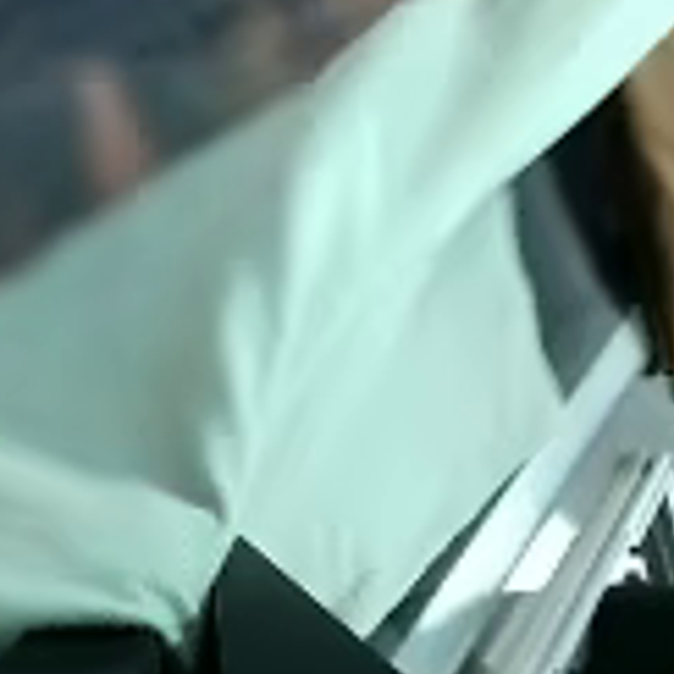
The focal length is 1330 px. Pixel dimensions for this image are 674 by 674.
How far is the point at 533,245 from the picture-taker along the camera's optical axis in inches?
33.02

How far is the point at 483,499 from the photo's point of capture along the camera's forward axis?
75.4 cm

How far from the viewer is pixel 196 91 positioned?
553 millimetres

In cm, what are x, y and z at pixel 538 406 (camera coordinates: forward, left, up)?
(82.5, -12.2, -4.2)

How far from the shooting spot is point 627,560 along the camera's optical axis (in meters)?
0.861

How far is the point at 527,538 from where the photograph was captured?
0.786 m

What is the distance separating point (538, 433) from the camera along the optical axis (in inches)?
32.28

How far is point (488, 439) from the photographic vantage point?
0.764 meters

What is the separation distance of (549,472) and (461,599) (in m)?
0.136

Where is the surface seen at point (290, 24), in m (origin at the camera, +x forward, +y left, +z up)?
(0.616, 0.022, 0.144)

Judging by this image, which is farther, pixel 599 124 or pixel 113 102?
pixel 599 124

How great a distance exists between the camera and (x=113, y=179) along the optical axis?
0.504 meters

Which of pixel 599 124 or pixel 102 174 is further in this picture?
pixel 599 124

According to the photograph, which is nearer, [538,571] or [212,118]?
[212,118]

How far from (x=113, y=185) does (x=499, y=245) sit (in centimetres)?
34.9

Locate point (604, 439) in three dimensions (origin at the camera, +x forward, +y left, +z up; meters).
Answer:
(0.911, -0.178, -0.069)

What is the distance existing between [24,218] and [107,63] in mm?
81

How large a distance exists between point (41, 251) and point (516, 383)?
399 mm

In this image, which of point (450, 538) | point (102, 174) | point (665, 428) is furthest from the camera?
point (665, 428)

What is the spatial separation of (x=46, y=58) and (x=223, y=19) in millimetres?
112

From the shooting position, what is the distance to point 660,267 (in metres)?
0.954

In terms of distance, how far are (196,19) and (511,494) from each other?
0.351 meters

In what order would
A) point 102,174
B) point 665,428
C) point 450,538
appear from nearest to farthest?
1. point 102,174
2. point 450,538
3. point 665,428
